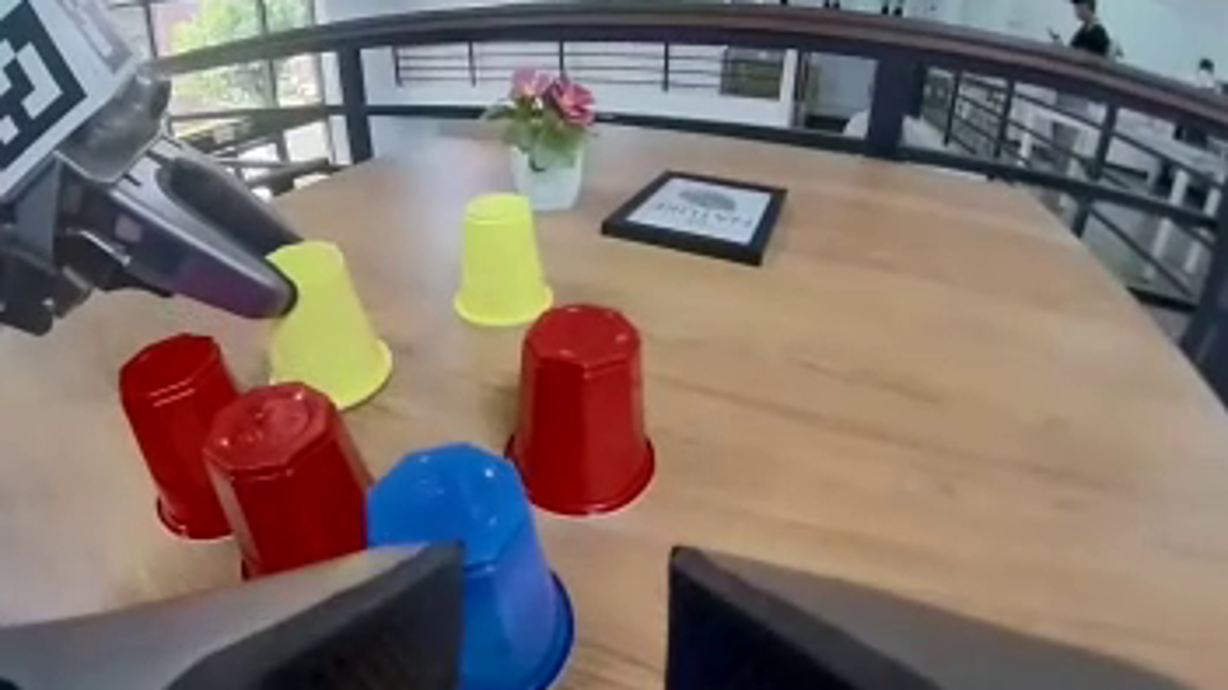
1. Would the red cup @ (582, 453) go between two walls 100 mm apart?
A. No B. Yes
B
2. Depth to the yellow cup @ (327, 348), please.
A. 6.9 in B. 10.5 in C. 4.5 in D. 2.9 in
B
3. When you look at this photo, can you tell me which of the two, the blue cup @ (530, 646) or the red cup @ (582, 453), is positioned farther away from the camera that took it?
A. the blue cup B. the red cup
B
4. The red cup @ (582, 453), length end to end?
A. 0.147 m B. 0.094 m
B
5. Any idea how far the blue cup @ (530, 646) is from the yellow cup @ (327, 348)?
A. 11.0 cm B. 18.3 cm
B
